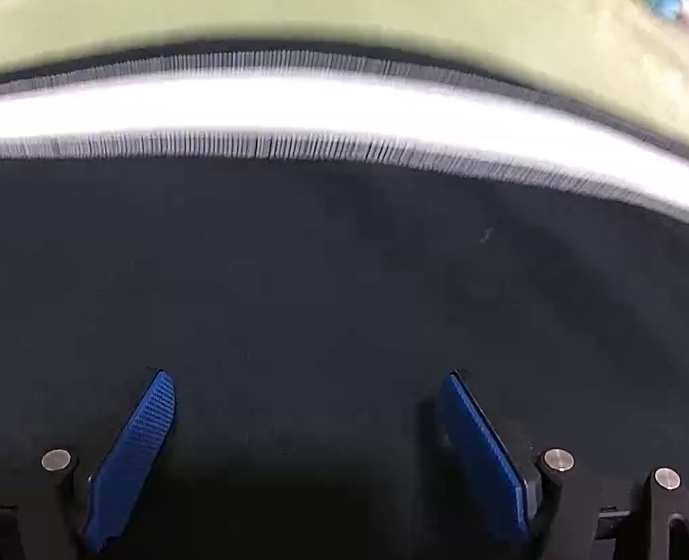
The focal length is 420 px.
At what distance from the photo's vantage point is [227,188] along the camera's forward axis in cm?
15.7

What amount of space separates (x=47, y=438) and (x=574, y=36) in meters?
0.52

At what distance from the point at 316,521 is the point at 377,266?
9.0 cm

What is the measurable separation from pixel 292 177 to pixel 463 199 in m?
0.07

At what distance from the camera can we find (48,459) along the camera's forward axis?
6.5 cm

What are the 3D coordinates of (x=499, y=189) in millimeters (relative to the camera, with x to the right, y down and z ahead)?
(72, -41, 181)

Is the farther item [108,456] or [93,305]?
[93,305]

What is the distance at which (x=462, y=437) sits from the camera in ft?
0.34

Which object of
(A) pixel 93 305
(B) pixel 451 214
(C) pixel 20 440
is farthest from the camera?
(B) pixel 451 214

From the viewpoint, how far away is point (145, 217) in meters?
0.14

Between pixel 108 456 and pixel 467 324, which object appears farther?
pixel 467 324

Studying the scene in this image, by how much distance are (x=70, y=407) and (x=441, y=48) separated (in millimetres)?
297

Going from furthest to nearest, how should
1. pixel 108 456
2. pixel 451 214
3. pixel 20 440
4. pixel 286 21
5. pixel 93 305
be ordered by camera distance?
pixel 286 21 → pixel 451 214 → pixel 93 305 → pixel 20 440 → pixel 108 456

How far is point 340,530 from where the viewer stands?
0.354 feet

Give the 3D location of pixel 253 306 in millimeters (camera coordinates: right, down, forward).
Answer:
(-30, 9, 136)

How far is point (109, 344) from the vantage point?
4.69 inches

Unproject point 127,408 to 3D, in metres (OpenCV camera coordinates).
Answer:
(-0.051, 0.031, 0.086)

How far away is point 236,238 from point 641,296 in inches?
7.46

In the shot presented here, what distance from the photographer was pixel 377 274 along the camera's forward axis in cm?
15.1

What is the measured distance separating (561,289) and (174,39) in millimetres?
258

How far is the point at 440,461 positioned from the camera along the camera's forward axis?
0.12 metres

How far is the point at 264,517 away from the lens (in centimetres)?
10.6

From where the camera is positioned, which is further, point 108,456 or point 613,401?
point 613,401
